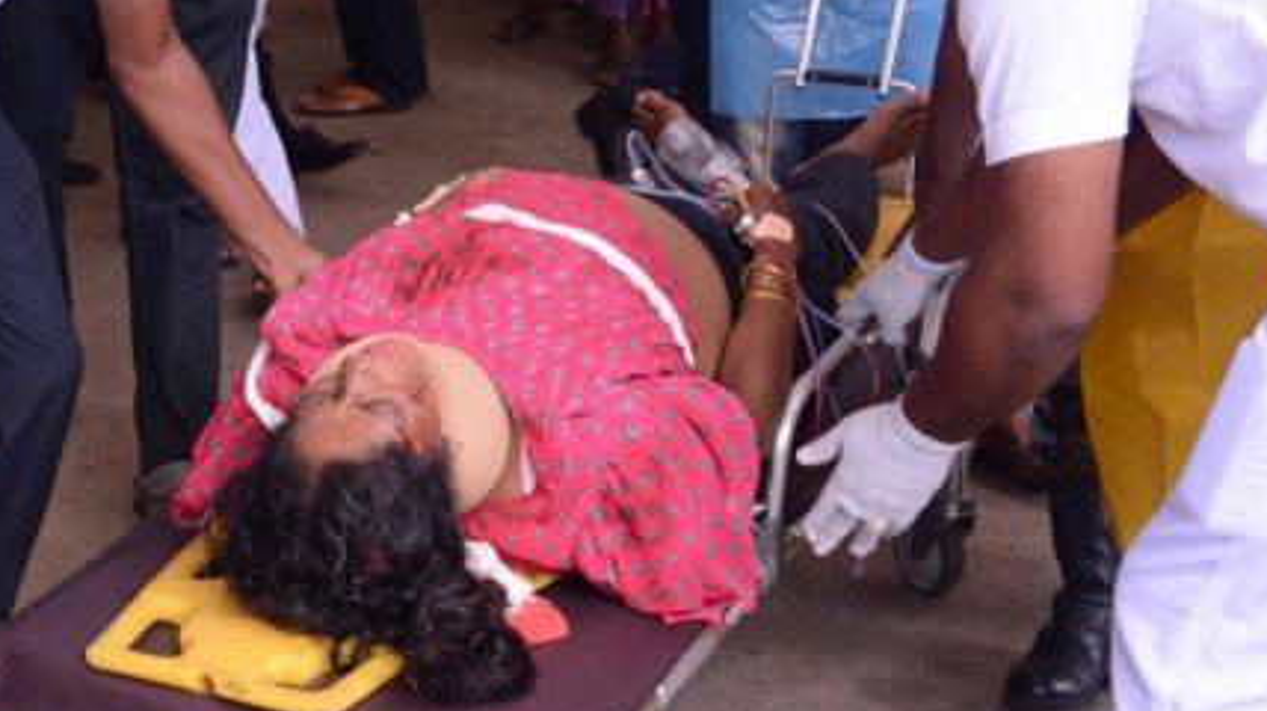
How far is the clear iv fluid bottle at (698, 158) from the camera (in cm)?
327.9
